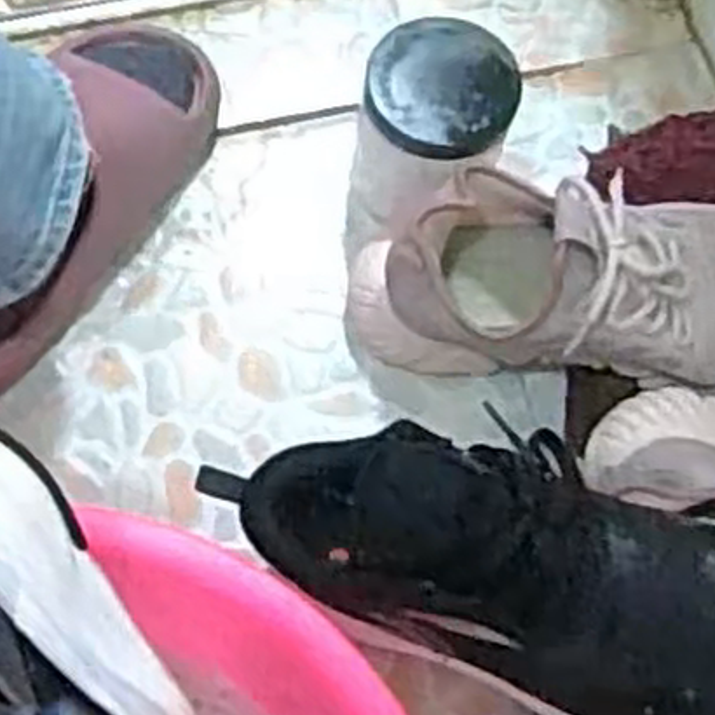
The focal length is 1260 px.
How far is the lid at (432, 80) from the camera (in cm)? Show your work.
Opposite edges: (362, 88), (522, 88)
True size ≈ 8.5 cm
Size in pixels = 522 - 362 = 160 px
Depth = focal length × true size / size in pixels = 1260 × 8.5 / 160 = 66.9 cm
